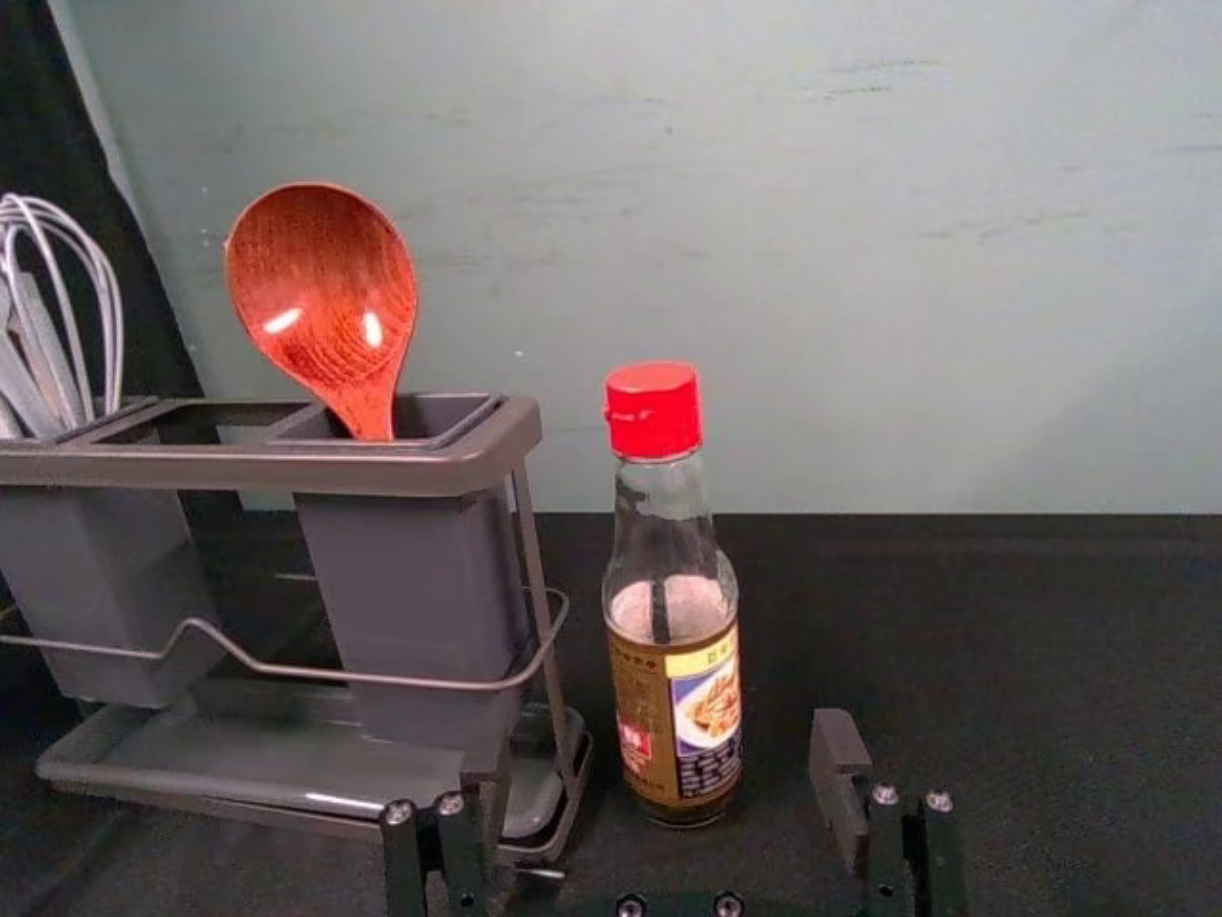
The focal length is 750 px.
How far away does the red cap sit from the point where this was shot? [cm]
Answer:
22.4 centimetres
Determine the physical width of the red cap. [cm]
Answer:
2.8 centimetres
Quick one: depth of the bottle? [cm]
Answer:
24.9 centimetres
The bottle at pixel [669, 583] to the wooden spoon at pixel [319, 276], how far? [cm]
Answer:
15.8 centimetres
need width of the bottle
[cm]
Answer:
4.5 centimetres
